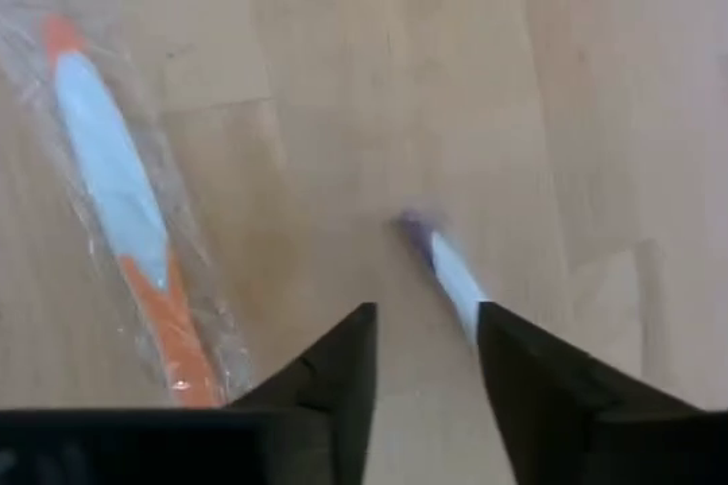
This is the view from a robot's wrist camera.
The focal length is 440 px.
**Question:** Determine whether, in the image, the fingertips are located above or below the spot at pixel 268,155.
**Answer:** below

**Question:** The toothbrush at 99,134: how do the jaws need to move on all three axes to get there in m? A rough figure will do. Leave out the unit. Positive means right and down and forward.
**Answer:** [-0.09, -0.04, 0.02]

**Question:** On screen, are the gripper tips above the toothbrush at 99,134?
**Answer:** no

